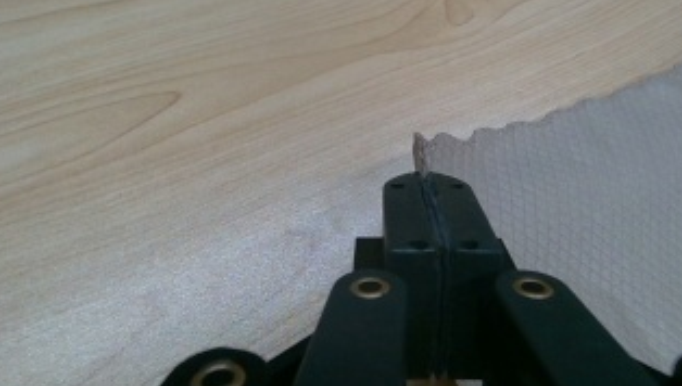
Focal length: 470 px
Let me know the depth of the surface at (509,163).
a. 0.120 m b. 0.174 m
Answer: a. 0.120 m
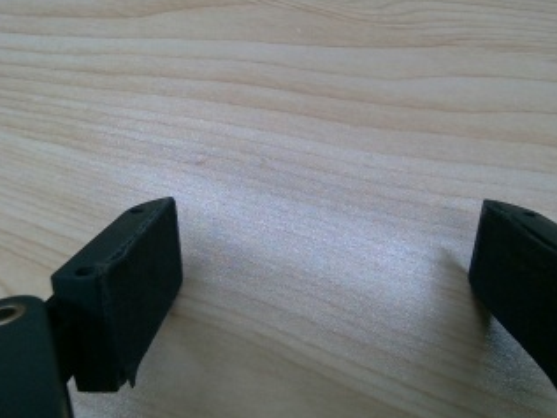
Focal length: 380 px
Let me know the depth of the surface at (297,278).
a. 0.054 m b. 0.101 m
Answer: b. 0.101 m
